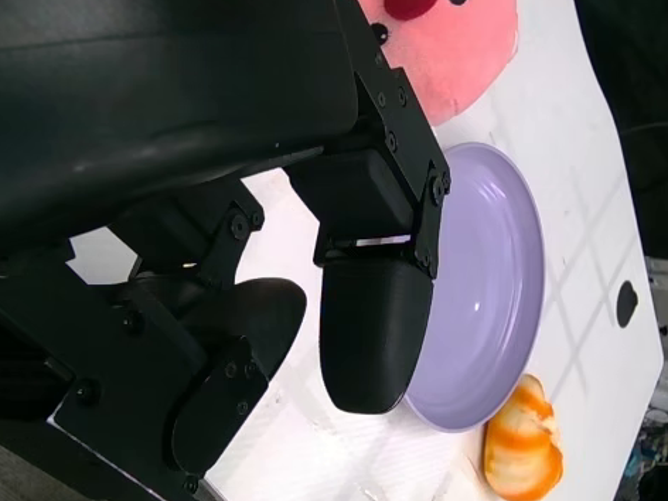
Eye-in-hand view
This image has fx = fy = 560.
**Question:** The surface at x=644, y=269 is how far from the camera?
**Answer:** Roughly 70.7 centimeters from the viewpoint.

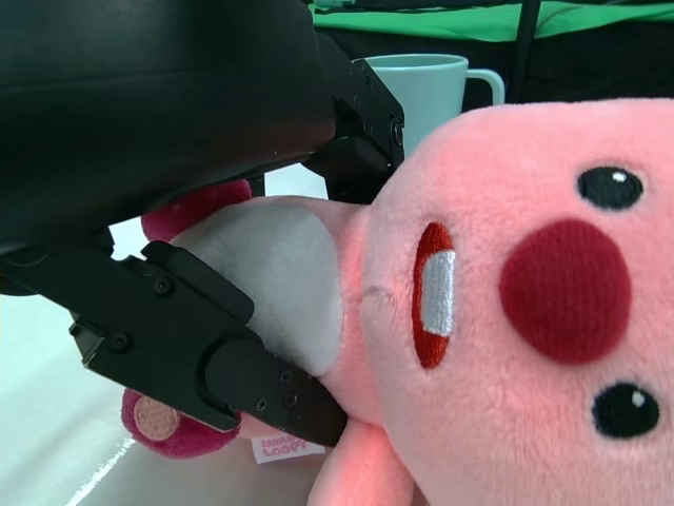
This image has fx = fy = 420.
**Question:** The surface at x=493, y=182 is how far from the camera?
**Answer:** Roughly 6.8 centimeters from the viewpoint.

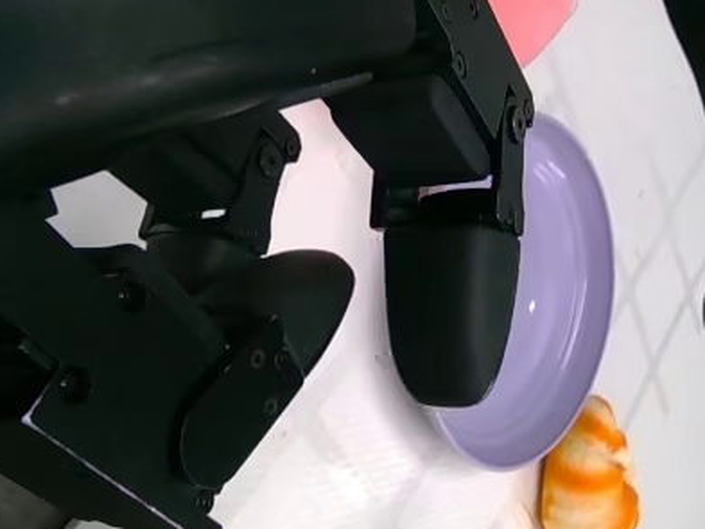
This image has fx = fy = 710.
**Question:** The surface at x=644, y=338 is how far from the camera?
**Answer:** Roughly 57.1 centimeters from the viewpoint.

